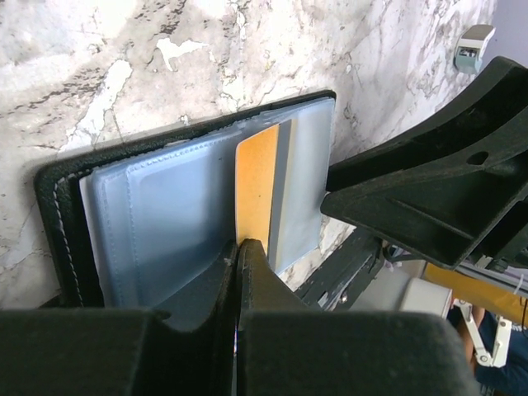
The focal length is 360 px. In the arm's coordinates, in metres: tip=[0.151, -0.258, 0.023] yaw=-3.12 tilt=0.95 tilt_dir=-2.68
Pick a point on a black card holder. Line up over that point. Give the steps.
Black card holder: at (57, 181)
Going straight down, the gripper lands at: (211, 232)
Gap right in the picture ≈ -0.058 m
Gap up in the picture ≈ 0.049 m
Picture right, in the arm's axes = (cos(yaw), sin(yaw)) = (cos(-3.12), sin(-3.12)) = (-1.000, -0.022)
Picture up, in the arm's axes = (-sin(yaw), cos(yaw)) = (0.022, -1.000)
Move = gap right × picture right + gap up × picture up = -0.058 × (-1.000, -0.022) + 0.049 × (0.022, -1.000) = (0.059, -0.048) m
Goal = tip + move = (0.151, -0.258) + (0.059, -0.048) = (0.210, -0.306) m
Length of the move = √(0.059² + (-0.048)²) = 0.076 m
Lined up before moving (within 0.02 m)? 0.076 ≥ 0.02, so no
